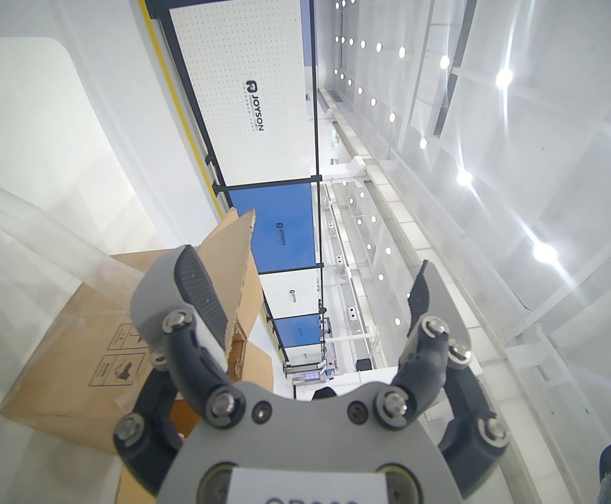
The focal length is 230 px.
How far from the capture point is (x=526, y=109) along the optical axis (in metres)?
3.606

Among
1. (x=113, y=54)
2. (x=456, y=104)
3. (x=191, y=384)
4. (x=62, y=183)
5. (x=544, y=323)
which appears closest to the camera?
(x=191, y=384)

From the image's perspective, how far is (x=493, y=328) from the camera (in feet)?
18.041

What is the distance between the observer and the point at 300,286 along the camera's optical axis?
385.9cm

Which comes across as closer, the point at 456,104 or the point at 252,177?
the point at 252,177

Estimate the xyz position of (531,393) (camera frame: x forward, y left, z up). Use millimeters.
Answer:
(4474, -4772, -3053)

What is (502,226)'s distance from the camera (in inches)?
183.76

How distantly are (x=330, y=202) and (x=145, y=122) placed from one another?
828.9 cm

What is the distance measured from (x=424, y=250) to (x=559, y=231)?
3.470m

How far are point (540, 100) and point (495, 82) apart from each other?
105.0 cm

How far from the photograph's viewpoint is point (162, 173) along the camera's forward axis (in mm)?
1545

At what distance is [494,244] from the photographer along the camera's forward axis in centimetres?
496.7

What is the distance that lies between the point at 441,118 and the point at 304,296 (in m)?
6.018

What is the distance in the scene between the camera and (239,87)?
1.865 m

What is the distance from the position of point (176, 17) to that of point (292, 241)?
2.376 metres

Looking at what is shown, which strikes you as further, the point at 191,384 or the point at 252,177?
the point at 252,177

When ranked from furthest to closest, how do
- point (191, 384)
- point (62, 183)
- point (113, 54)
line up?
point (113, 54) → point (62, 183) → point (191, 384)

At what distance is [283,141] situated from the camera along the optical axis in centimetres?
223.6

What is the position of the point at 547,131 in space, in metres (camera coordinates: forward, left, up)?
(3.361, -3.863, 1.993)

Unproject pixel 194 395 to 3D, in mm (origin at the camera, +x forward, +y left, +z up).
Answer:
(62, 33, -40)

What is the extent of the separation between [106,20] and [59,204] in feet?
5.136

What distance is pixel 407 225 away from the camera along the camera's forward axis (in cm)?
748.5

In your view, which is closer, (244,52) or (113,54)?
(113,54)
